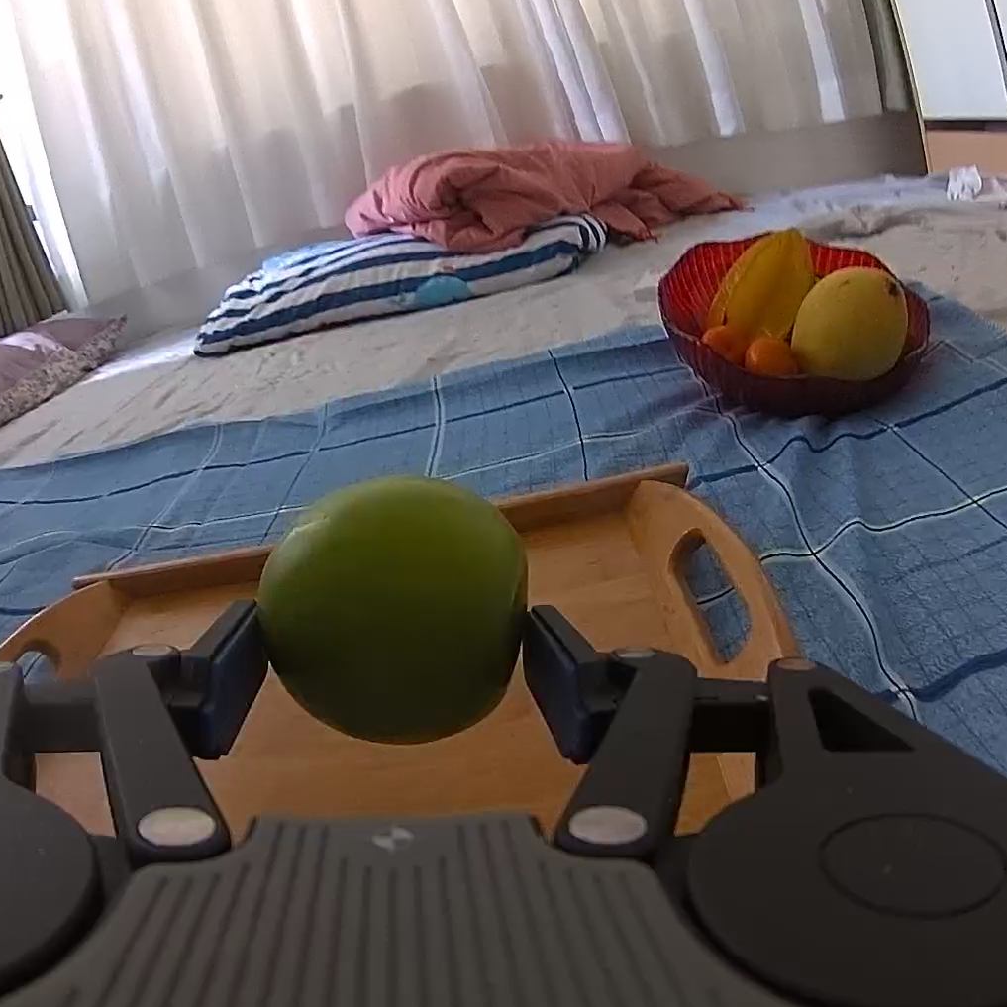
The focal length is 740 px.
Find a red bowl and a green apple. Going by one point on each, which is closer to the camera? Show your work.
Red bowl: at (801, 391), depth ≈ 42.7 cm
Green apple: at (392, 609), depth ≈ 11.7 cm
Depths: 11.7 < 42.7
Answer: green apple
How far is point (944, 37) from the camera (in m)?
1.006
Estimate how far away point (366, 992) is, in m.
0.039
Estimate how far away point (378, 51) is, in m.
1.529
